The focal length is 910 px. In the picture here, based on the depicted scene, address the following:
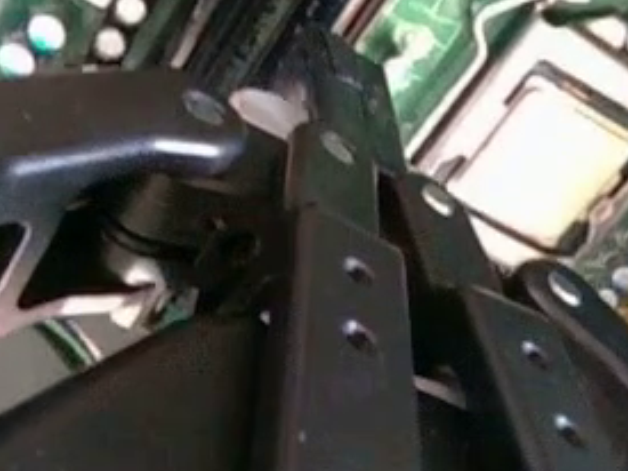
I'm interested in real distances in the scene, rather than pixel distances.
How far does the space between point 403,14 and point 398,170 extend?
0.065 m

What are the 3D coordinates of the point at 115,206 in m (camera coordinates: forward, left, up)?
(0.112, 0.025, 0.004)

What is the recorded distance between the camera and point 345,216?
10.9 cm

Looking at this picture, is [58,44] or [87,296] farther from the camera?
[58,44]

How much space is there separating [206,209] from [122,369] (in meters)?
0.038

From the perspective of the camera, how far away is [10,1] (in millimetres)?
182

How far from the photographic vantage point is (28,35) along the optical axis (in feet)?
0.603

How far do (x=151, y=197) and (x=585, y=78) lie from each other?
115 millimetres

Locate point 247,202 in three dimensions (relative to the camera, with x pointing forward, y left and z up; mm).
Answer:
(116, 9, 4)

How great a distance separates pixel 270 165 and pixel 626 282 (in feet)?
0.411

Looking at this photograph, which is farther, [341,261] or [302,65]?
[302,65]

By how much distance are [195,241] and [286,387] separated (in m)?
0.043

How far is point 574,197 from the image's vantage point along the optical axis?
20.7 cm

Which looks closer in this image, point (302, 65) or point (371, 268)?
point (371, 268)

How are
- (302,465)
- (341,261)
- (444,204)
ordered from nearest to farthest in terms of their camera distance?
(302,465)
(341,261)
(444,204)

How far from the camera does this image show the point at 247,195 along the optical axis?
116 millimetres

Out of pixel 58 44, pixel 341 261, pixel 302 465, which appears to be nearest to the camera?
pixel 302 465

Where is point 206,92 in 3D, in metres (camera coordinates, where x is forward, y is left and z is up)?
(0.121, 0.015, 0.019)

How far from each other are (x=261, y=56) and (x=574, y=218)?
3.20 inches

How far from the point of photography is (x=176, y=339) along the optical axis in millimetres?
85

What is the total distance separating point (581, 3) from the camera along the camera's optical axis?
0.188 metres

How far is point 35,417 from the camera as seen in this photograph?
2.80 inches

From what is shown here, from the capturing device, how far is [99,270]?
11.4cm
